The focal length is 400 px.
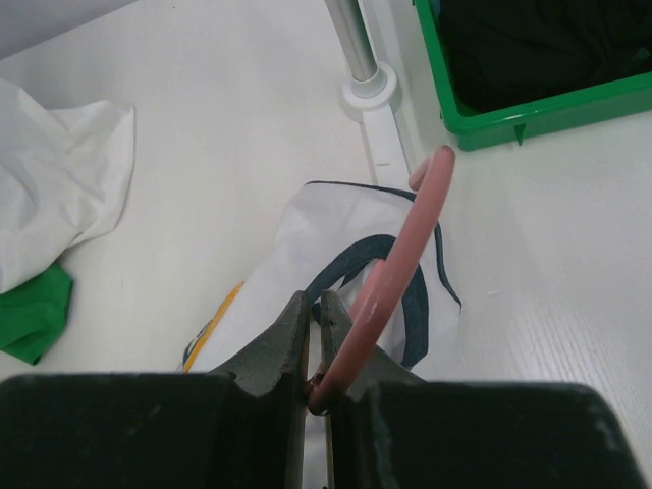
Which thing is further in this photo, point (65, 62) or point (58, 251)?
point (65, 62)

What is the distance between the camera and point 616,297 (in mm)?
300

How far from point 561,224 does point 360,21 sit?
0.23 meters

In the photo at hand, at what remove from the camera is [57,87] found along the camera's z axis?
0.56m

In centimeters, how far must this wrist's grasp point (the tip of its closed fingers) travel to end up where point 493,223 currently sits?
24.7

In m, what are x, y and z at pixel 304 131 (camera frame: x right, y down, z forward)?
(-0.023, -0.124, 0.427)

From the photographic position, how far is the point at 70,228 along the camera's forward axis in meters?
0.44

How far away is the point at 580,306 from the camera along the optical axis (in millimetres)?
305

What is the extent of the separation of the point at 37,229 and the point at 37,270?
0.04 meters

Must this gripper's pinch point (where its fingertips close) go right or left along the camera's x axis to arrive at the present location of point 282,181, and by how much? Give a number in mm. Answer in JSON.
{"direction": "left", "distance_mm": 41}

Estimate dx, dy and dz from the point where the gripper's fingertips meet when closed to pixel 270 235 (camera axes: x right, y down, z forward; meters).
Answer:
(-0.051, -0.032, 0.249)

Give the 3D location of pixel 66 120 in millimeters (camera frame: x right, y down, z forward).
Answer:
(-317, -155, 483)

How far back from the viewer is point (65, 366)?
0.42 meters

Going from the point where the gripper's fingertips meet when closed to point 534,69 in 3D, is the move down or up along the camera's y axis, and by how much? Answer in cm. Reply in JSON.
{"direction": "up", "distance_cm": 15.5}

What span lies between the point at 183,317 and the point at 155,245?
9.3 centimetres

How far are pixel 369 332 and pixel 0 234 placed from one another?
499 millimetres

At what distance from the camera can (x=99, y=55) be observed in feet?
1.84

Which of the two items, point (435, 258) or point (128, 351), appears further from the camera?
point (128, 351)

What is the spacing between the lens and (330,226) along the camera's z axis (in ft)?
0.94

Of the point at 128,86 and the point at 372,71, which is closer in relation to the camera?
the point at 372,71

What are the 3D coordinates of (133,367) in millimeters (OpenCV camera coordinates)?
(-191, 119, 394)

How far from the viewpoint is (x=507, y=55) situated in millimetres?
306

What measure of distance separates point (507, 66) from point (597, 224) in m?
0.15

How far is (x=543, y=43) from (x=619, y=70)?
0.203ft

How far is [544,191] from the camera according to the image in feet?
1.11

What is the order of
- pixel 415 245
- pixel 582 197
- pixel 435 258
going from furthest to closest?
pixel 582 197 > pixel 435 258 > pixel 415 245

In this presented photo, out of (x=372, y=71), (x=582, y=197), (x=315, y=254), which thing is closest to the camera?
(x=315, y=254)
